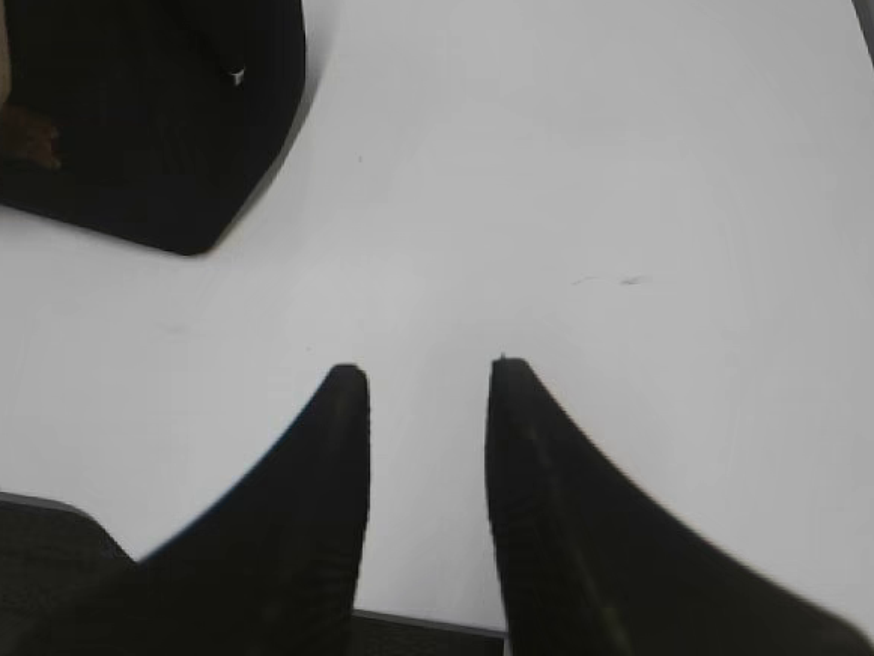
Between the black bag near (152, 85) and the dark strip near (423, 631), which sits closer to the tool tip? Reply in plain English. Answer: That's the dark strip.
